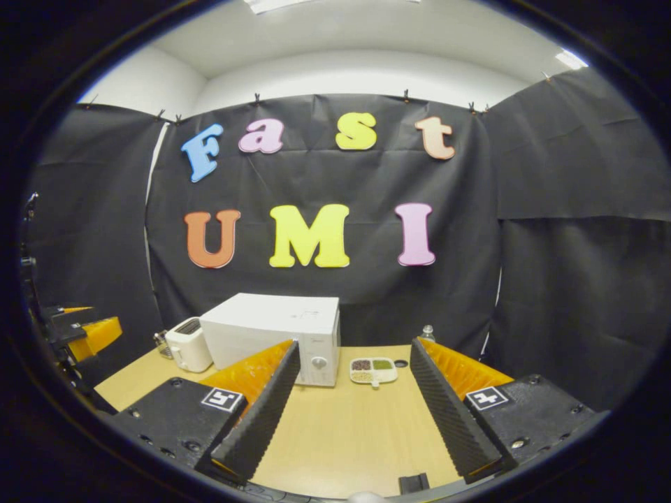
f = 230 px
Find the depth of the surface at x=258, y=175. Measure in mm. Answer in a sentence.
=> The camera is 931 mm from the surface at x=258, y=175.
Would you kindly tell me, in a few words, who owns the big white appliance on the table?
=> Sorry, the photo can't show that.
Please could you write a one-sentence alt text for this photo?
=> Colourful letters spelling "Fast UMI" hang on a black curtain behind a table, seen between two gripper jaws.
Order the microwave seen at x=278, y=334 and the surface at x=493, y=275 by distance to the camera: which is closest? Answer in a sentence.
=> That's the microwave seen at x=278, y=334.
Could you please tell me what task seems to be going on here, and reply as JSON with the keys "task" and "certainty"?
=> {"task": "a gripper is held open over a table, perhaps about to handle something on it", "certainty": "low"}
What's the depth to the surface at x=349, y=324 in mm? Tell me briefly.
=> 951 mm.
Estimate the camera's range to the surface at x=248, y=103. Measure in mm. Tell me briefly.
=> Somewhere near 871 mm.
